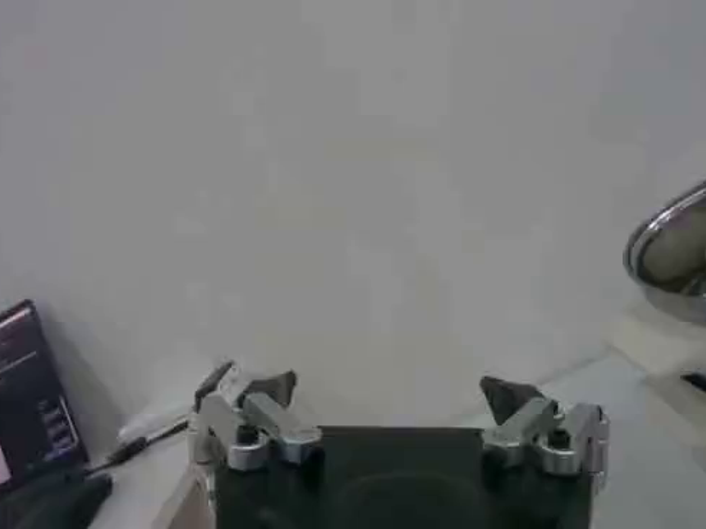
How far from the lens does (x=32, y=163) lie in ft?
2.372

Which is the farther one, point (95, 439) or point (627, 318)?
point (95, 439)

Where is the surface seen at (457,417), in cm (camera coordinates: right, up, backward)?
(15.1, -21.9, -67.1)

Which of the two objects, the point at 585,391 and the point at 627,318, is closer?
the point at 627,318

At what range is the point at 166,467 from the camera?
53.7 centimetres

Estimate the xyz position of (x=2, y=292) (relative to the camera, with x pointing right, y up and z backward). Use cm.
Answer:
(-56.0, -4.5, -77.4)

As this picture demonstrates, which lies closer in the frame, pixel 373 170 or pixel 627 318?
pixel 627 318

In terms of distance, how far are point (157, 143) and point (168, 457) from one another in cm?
42.3

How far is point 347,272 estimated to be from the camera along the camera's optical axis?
26.42 inches

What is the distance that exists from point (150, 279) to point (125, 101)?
25.7 cm

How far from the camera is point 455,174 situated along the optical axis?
62.2 cm

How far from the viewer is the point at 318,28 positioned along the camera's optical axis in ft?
2.027

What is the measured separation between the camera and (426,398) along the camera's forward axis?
679 mm

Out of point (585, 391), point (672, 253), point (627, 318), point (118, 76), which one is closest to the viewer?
point (627, 318)

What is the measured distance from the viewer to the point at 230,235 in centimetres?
69.1

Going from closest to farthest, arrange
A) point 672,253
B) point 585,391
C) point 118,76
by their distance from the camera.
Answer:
point 672,253 → point 585,391 → point 118,76

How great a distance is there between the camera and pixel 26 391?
74.5 cm

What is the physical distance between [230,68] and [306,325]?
0.370 metres

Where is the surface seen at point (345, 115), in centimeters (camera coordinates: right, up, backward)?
(-0.9, 19.7, -63.3)

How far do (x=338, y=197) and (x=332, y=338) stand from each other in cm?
20.3

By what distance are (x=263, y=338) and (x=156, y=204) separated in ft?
0.823

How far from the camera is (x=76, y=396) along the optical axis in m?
0.781

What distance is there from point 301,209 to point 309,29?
0.765ft
